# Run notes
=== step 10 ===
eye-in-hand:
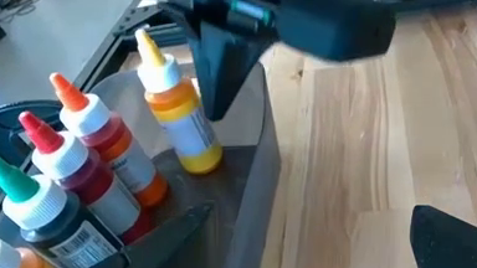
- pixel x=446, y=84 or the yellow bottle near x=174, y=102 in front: yellow bottle near x=174, y=102
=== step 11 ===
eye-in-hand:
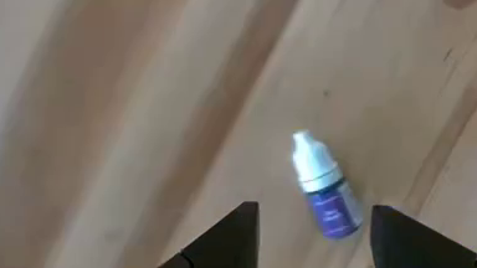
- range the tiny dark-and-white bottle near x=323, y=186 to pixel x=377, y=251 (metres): 0.078
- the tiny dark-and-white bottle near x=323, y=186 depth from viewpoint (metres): 0.173
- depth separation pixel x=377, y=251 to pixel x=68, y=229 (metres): 0.093
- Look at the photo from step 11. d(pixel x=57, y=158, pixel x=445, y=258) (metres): 0.167
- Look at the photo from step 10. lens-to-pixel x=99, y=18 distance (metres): 3.015
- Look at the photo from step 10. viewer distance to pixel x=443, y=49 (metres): 0.359
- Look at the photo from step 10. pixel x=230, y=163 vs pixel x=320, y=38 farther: pixel x=230, y=163
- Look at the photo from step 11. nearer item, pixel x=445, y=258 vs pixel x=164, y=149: pixel x=445, y=258
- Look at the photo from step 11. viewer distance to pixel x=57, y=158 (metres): 0.187
